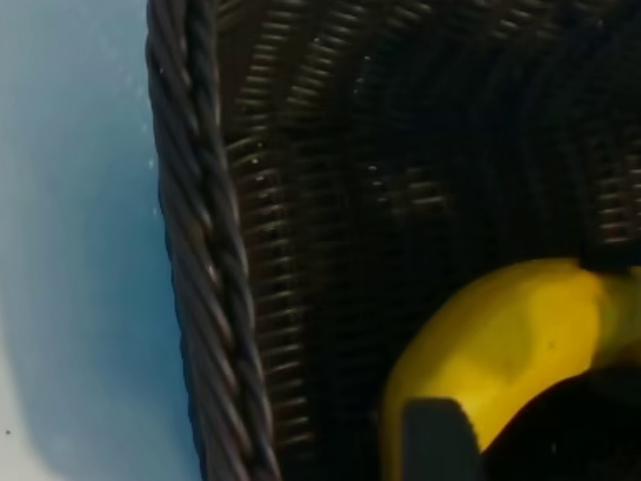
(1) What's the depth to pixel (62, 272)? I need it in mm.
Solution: 189 mm
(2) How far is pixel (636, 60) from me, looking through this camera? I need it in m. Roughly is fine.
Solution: 0.22 m
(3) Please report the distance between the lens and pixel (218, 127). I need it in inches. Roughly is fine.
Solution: 6 in
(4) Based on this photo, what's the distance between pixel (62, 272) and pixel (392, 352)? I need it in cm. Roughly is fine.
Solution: 8 cm
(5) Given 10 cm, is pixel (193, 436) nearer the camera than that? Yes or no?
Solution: No
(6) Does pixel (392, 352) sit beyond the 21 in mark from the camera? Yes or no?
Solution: No
